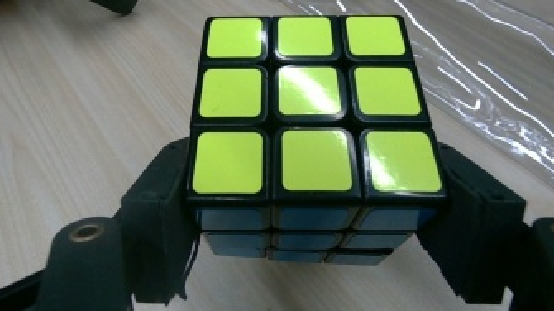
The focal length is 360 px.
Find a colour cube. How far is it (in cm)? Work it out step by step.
Location: (316, 186)
Endpoints: (191, 139), (434, 139)
Size in the image = 434 − 191 = 243 px
True size ≈ 5.5 cm
Depth = focal length × true size / size in the image = 360 × 5.5 / 243 = 8.1 cm
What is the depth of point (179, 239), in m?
0.074
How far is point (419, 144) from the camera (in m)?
0.080
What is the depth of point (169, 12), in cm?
24.9
